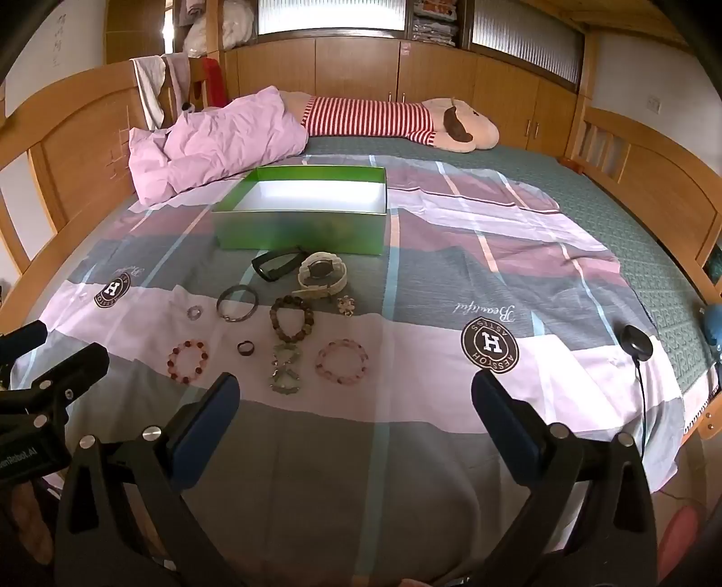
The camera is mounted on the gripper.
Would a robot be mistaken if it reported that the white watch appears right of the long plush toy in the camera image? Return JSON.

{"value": "yes"}

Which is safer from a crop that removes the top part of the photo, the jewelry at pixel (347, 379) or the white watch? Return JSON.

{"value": "the jewelry"}

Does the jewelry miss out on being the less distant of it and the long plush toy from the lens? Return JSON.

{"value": "no"}

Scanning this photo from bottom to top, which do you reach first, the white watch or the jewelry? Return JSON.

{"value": "the jewelry"}

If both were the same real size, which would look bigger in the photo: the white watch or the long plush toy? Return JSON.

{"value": "the white watch"}

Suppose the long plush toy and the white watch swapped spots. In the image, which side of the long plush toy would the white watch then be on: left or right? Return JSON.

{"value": "right"}

